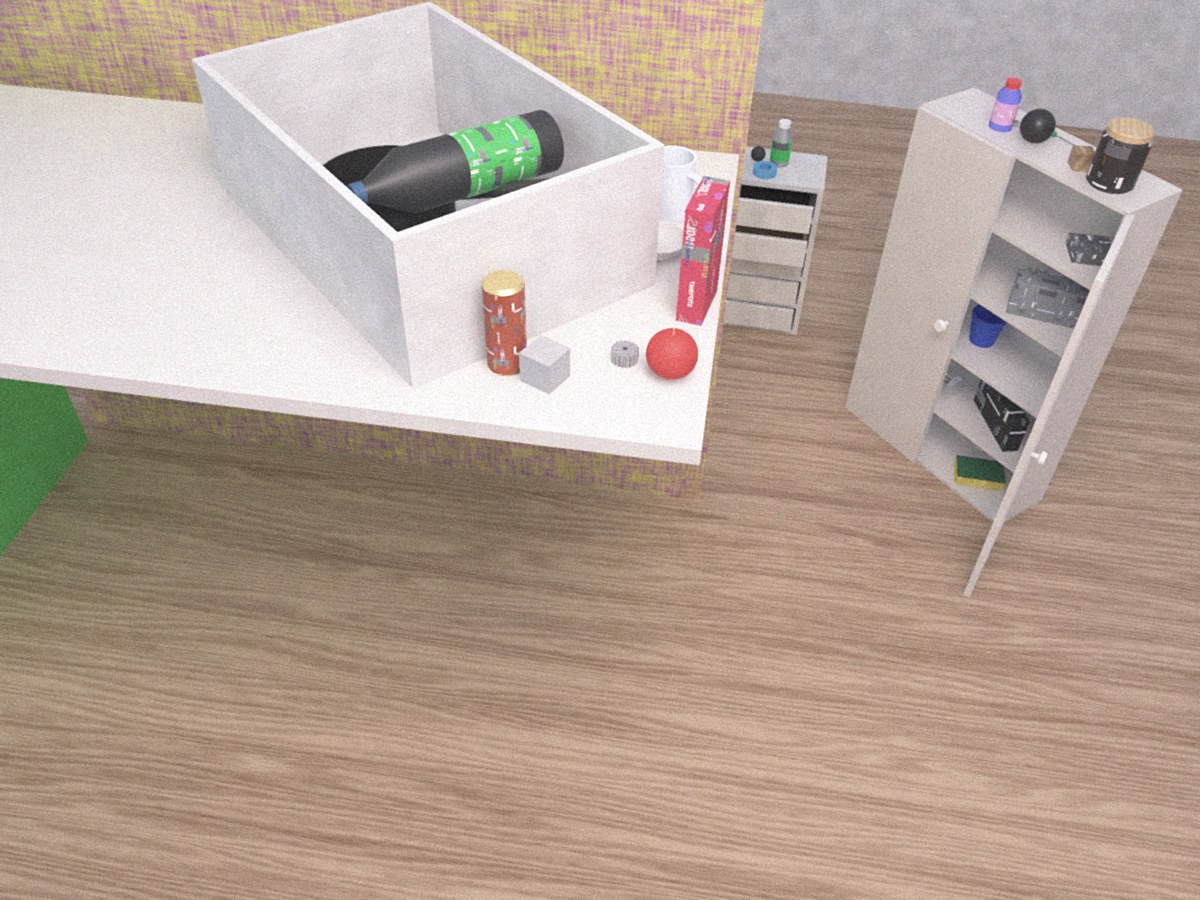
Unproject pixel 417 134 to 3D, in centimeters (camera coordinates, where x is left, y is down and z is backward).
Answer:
(31.9, -55.1, -180.7)

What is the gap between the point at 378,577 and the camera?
231.0cm

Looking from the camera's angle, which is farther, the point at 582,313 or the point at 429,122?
the point at 429,122

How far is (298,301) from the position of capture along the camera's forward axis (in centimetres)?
145.7

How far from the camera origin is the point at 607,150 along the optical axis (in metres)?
1.438

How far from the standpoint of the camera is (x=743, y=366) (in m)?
2.880

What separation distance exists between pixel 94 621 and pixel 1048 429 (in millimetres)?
2108

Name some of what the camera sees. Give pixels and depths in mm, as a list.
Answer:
- bottle [464,163]: 1379 mm
- gear [624,354]: 1354 mm

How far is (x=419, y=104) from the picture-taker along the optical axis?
5.825 feet

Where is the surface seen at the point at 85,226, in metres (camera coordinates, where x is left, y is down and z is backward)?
(0.788, -0.342, -1.586)

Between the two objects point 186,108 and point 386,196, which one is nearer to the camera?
point 386,196

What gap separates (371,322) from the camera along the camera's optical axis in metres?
1.347

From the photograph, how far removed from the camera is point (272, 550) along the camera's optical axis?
2.360m

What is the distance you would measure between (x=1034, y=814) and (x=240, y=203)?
1.767 meters

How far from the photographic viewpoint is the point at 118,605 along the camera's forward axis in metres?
2.239

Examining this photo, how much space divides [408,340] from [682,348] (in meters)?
0.341

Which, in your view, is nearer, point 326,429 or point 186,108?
point 186,108

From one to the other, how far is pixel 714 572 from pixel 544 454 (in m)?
0.495
